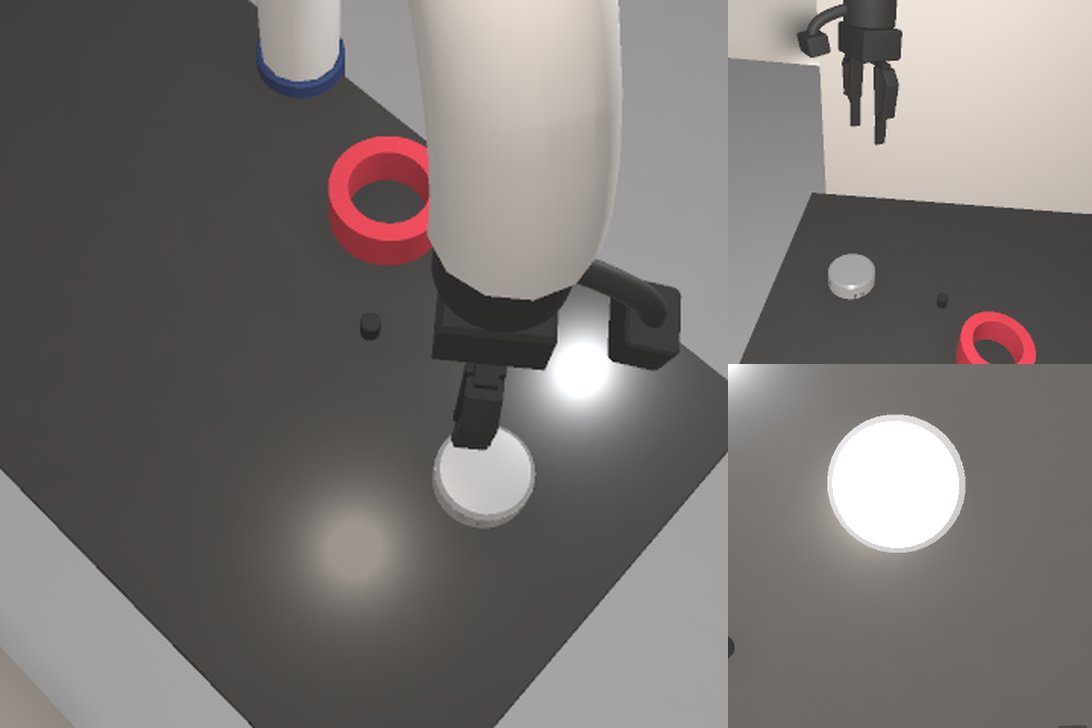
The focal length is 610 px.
Question: For this image, determine the depth of the can at (896, 483). Round it.
Answer: Roughly 0.37 m

Question: Please tell me the depth of point (830, 702) as seen from the camera. Round it.
Answer: Roughly 0.44 m

Question: Let me know the depth of point (989, 411). Round it.
Answer: Roughly 0.40 m

Question: Checking: how far is point (975, 478) from my camera right now? Round it.
Answer: Roughly 0.40 m

Question: Estimate how far from the lens point (940, 455) is. Round it.
Answer: Roughly 0.37 m

Question: what depth is point (1024, 430) at
Round it.
Answer: Roughly 0.40 m

